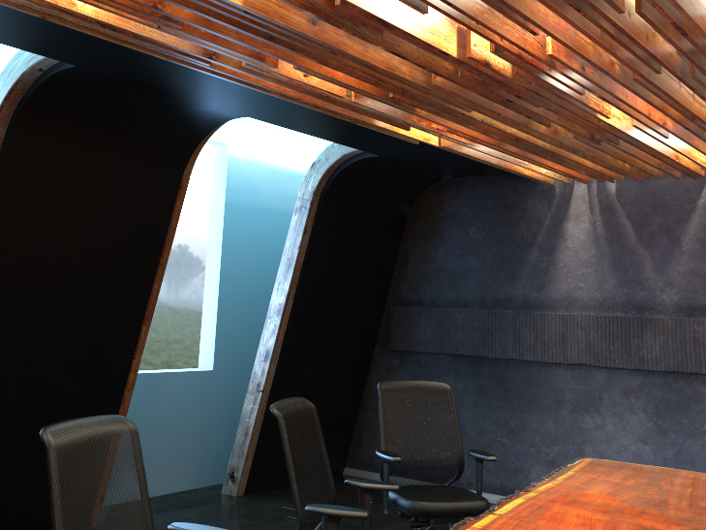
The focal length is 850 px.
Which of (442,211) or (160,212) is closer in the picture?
(160,212)

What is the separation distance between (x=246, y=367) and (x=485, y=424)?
2414mm

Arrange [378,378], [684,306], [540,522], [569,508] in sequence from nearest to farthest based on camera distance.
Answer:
1. [540,522]
2. [569,508]
3. [684,306]
4. [378,378]

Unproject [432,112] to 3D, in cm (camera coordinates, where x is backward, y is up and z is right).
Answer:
(-528, 94, 50)

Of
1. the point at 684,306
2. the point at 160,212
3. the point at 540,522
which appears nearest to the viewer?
the point at 540,522

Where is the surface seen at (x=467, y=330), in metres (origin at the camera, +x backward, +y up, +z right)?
(-8.73, -0.63, 1.12)

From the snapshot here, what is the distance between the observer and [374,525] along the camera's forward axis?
7.40 m

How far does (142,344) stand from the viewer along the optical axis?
6.73m

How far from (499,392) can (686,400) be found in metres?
1.70

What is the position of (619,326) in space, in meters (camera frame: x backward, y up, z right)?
(-7.87, -0.51, 2.35)

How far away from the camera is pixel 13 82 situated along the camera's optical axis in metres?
5.09

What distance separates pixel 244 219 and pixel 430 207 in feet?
6.43

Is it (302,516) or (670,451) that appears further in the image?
(670,451)

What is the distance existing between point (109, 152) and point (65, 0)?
96.9 inches

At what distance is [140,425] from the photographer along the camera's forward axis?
7.83 metres

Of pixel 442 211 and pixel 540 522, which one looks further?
pixel 442 211

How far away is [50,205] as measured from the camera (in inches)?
223

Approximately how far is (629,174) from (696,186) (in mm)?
595

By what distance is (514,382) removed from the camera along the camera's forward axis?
844cm

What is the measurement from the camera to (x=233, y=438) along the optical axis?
882 cm

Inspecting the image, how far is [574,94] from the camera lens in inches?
188

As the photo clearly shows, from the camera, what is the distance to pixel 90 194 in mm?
5893

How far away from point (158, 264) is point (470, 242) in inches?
136
